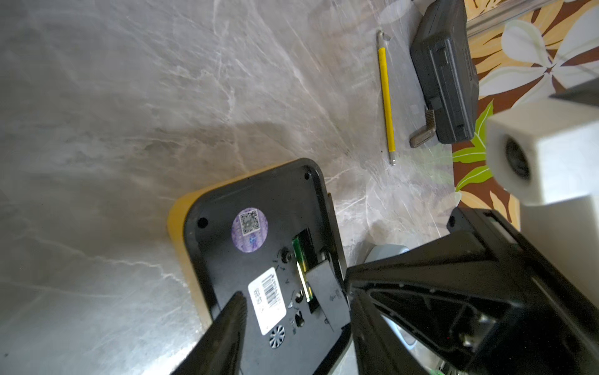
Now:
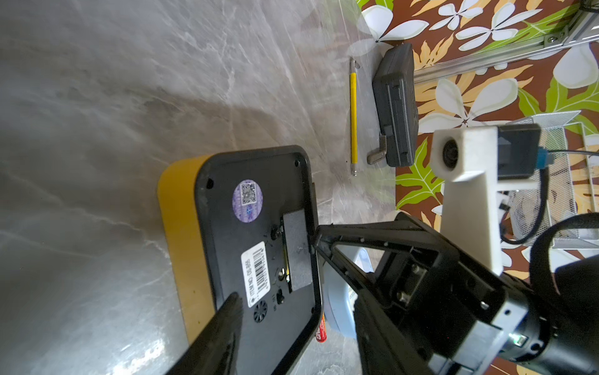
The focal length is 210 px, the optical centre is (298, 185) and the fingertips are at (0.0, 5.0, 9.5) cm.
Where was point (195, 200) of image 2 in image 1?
[186, 245]
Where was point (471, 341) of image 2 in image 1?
out of view
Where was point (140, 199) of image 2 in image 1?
[153, 238]
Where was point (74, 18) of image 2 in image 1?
[71, 88]
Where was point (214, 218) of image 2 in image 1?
[211, 256]
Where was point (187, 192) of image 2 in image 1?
[181, 234]
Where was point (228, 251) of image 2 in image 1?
[232, 284]
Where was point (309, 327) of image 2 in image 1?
[338, 346]
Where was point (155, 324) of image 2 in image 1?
[181, 347]
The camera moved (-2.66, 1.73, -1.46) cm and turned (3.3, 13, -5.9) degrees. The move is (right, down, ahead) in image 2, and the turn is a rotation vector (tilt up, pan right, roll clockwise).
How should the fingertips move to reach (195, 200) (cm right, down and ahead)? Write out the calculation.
Match in image 1: (186, 245)
Lens distortion: small
Without the rotation = (186, 245) rotated by (-3.3, -13, 5.9) degrees = (104, 253)
Disparity in x = 104 − 195 = -91 px
Pixels from centre = 104 − 298 = -194 px
Depth = (focal length × move right − pixels from centre × move ahead) ÷ disparity = (210 × (-2.66) − (-194) × (-1.46)) ÷ (-91) = (-558.6 − 283.24) ÷ (-91) = -841.84 ÷ (-91) = 9.3 cm
Right of the camera = (x − centre x) × depth ÷ focal length = (195 − 298) × 9.3 ÷ 210 = -4.6 cm
Down from the camera = (y − centre y) × depth ÷ focal length = (200 − 185) × 9.3 ÷ 210 = 0.7 cm
From the fingertips = (right, down, depth) − fingertips = (-4.6, 0.7, 9.3) − (0.0, 5.0, 9.5) = (-4.6, -4.3, -0.2) cm
Between the fingers? no
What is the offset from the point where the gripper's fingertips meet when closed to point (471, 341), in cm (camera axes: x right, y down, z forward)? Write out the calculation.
Match in image 1: out of view, so can't triangulate
Depth by eye ≈ 11.4 cm
Right of the camera ≈ 9.4 cm
Down from the camera ≈ 7.9 cm
From the fingertips = (right, down, depth) − fingertips = (9.4, 7.9, 11.4) − (0.0, 5.0, 9.5) = (9.4, 2.9, 1.9) cm
Between the fingers? no
